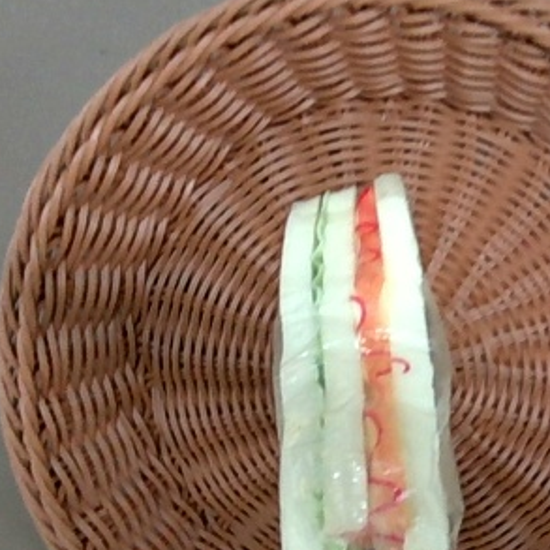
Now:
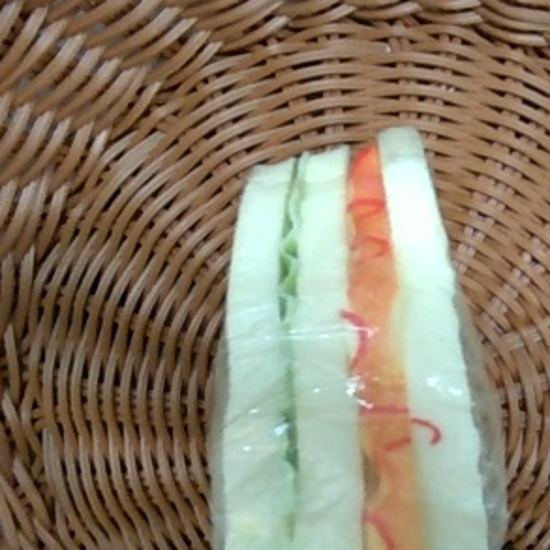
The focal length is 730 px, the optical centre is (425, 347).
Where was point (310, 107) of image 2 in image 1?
[332, 160]
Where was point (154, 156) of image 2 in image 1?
[226, 196]
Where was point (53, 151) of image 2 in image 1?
[160, 195]
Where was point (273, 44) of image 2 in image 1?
[305, 116]
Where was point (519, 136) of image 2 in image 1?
[474, 174]
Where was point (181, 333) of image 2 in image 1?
[247, 316]
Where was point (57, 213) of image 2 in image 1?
[161, 236]
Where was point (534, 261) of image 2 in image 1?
[487, 259]
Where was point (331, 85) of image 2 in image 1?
[345, 144]
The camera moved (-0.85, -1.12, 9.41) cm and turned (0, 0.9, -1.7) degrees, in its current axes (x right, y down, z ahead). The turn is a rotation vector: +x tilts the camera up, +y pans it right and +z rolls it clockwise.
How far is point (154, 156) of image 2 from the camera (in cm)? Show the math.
Match in image 1: (226, 196)
Lens distortion: small
Corrected for the turn = (226, 196) rotated by (0, -0.9, 1.7) degrees = (218, 189)
Parallax in x = 218 - 154 = 64 px
Pixels from centre = 218 - 425 = -207 px
Depth = (focal length * move right - pixels from centre * move ahead) / parallax = (730 * (-0.85) - (-207) * 9.41) / 64 = (-620.5 - (-1947.87)) / 64 = 1327.37 / 64 = 20.7 cm
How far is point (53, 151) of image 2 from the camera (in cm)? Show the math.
Match in image 1: (160, 195)
Lens distortion: small
Corrected for the turn = (160, 195) rotated by (0, -0.9, 1.7) degrees = (152, 186)
Parallax in x = 152 - 53 = 99 px
Pixels from centre = 152 - 425 = -273 px
Depth = (focal length * move right - pixels from centre * move ahead) / parallax = (730 * (-0.85) - (-273) * 9.41) / 99 = (-620.5 - (-2568.93)) / 99 = 1948.43 / 99 = 19.7 cm
